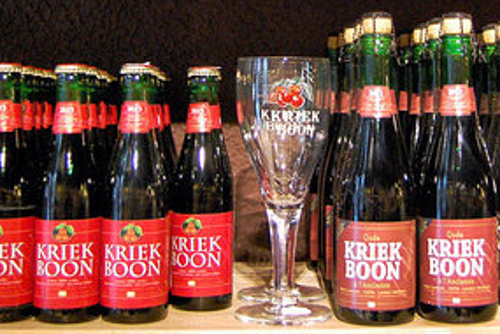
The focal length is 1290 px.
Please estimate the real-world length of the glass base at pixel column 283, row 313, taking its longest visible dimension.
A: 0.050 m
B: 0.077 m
B
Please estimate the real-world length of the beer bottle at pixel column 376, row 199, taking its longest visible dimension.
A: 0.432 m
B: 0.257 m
B
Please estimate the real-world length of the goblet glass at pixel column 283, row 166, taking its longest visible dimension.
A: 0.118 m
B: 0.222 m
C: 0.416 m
B
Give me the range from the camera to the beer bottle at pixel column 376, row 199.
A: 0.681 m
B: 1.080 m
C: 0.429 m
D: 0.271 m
B
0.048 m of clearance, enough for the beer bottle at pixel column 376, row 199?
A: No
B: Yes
A
